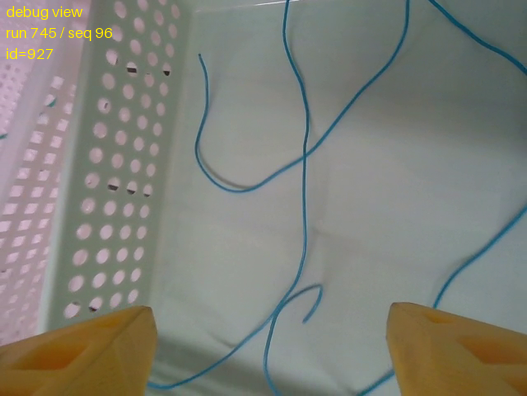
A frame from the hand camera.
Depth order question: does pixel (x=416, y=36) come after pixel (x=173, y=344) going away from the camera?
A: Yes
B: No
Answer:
B
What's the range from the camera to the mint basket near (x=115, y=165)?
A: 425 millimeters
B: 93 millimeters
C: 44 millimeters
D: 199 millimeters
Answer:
D
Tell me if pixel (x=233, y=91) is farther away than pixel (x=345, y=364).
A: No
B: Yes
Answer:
B
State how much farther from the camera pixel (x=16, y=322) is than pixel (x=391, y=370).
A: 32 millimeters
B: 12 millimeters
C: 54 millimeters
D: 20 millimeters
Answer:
A
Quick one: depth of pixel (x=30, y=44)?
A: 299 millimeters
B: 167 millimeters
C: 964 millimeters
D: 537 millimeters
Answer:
A
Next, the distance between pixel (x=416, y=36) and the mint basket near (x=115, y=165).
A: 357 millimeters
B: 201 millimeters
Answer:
B
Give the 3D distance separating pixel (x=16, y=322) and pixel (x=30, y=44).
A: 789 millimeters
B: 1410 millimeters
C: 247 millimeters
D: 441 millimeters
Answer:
C
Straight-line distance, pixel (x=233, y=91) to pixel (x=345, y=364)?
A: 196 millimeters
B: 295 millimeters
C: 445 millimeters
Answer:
A
